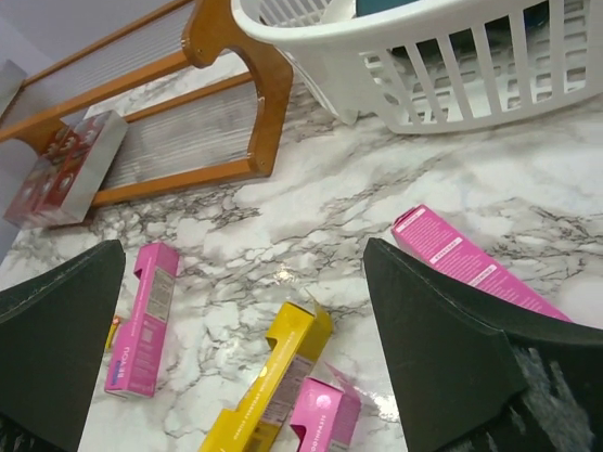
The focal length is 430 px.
From which side should air be blown at the pink carton at pixel (131, 376) to move it toward the photo's middle, right or left?
A) left
B) right
Answer: A
Does a rightward nudge carry the pink carton at pixel (131, 376) toward the centre or away from the centre of the image?
A) toward the centre
B) away from the centre
Answer: A
